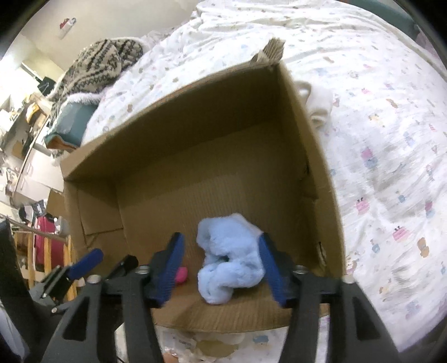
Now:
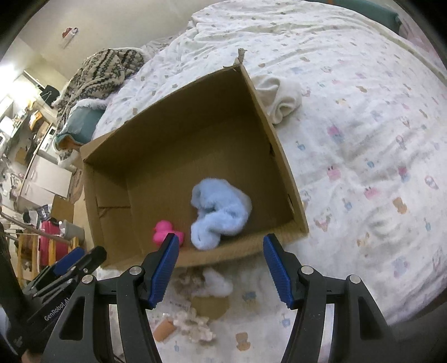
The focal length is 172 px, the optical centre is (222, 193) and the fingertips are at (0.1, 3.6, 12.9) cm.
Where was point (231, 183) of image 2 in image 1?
[248, 220]
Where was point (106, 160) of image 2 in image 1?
[92, 174]
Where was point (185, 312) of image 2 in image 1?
[190, 351]
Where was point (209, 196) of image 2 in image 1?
[222, 241]
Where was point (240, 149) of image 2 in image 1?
[260, 172]
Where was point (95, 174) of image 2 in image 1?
[80, 194]
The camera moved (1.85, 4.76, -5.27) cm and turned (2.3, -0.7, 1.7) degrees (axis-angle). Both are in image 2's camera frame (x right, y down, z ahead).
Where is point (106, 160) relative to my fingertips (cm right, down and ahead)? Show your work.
Same point in image 1: (92, 174)
Lens distortion: too large to triangulate
Depth by eye: about 24.7 cm
Right of the camera: about -20.2 cm
Down from the camera: about -5.7 cm
From the fingertips = (right, down, depth) - fingertips = (-20.2, -5.7, 24.7) - (0.1, 3.6, 12.9) = (-20.3, -9.3, 11.8) cm
Between the fingers? no
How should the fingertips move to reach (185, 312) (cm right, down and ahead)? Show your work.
Same point in image 1: (190, 351)
Lens distortion: too large to triangulate
Depth by eye: about 19.5 cm
Right of the camera: about -5.2 cm
Down from the camera: about 16.6 cm
From the fingertips = (right, down, depth) - fingertips = (-5.2, 16.6, 19.5) - (0.1, 3.6, 12.9) = (-5.3, 13.0, 6.6) cm
Between the fingers? no
